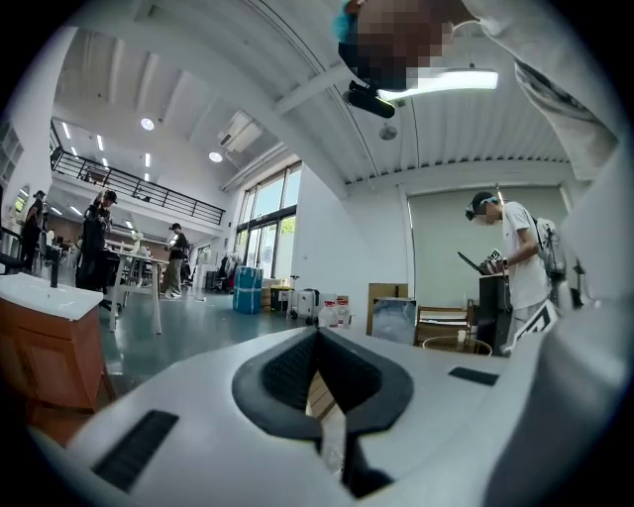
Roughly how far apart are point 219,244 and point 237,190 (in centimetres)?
265.9

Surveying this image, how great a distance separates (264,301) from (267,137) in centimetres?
529.1

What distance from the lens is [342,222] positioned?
295.1 centimetres

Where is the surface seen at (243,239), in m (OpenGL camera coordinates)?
(-2.898, 0.550, -5.681)

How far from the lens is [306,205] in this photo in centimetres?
355.8

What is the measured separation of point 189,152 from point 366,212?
24.192 feet

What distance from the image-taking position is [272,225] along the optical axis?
4.761m

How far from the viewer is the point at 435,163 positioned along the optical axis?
6.469 ft

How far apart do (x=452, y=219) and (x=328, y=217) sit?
7.794 ft

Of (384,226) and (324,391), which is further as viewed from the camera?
(384,226)

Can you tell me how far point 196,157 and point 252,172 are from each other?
8.918 feet

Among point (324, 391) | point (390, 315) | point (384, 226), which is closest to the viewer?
point (324, 391)

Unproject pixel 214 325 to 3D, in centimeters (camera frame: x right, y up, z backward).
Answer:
(-137.1, -99.3, -169.7)

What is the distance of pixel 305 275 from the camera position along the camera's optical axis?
3.210 m

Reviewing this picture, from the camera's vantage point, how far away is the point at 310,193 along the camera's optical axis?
3564 mm

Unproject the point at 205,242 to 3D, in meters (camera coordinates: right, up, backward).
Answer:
(-5.807, 0.566, -6.899)

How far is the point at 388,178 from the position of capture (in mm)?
2458

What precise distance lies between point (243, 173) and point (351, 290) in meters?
6.119

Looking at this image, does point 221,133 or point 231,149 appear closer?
point 221,133

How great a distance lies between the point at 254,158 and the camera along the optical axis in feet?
17.536

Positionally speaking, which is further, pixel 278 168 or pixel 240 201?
pixel 240 201

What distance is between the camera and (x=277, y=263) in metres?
4.315

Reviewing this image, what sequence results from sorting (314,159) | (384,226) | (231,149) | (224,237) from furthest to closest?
(224,237)
(231,149)
(384,226)
(314,159)
